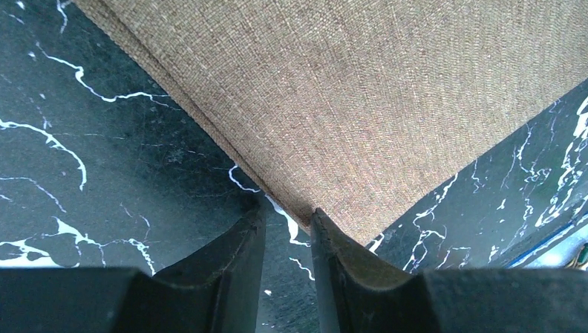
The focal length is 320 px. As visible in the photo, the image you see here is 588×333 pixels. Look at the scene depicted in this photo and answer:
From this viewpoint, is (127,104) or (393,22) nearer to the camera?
(127,104)

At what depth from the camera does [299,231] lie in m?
0.172

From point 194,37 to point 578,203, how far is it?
47.9 cm

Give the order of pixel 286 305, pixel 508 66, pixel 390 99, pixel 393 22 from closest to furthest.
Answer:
1. pixel 393 22
2. pixel 390 99
3. pixel 508 66
4. pixel 286 305

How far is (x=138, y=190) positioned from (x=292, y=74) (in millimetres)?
68

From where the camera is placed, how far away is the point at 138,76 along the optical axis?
0.092 meters

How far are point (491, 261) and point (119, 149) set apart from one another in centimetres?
41.4

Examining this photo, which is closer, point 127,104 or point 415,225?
point 127,104

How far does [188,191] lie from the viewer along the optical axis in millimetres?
124

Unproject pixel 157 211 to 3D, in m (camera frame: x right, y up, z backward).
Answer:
(-0.053, -0.017, -0.122)

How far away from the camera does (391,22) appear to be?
11.6 centimetres

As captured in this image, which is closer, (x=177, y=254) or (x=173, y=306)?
(x=173, y=306)

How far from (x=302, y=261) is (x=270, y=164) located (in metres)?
0.084

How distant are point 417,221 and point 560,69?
12.1 cm

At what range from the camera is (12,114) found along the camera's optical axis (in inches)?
3.30

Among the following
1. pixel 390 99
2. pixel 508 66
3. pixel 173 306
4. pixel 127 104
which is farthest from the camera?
pixel 508 66

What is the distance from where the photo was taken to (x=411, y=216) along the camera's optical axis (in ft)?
0.715

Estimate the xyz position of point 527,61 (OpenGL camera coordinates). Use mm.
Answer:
(119, 54, -164)

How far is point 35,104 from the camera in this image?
0.085 meters

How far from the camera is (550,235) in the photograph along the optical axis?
1.381 feet

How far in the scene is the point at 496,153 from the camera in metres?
0.215

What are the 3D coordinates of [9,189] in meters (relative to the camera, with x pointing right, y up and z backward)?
(-0.086, -0.007, -0.095)

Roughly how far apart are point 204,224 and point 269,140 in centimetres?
4.8
